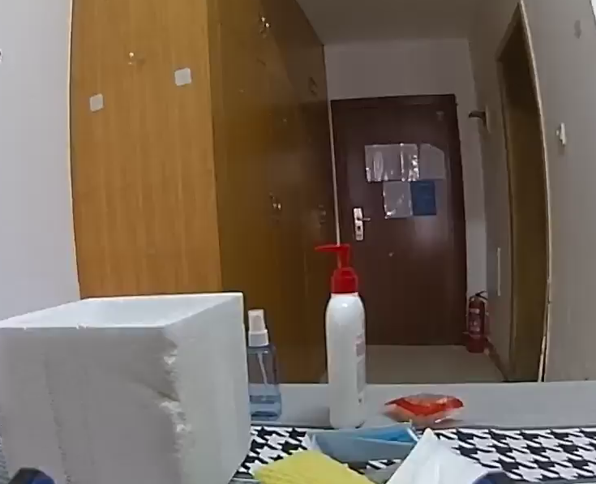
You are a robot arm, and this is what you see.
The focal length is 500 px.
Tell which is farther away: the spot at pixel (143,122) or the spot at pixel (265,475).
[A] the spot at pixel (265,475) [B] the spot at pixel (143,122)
B
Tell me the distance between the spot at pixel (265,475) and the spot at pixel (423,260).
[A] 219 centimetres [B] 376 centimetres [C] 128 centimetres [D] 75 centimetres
B
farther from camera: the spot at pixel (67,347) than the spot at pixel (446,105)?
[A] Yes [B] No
B
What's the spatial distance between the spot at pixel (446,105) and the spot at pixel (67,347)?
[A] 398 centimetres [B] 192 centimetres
A
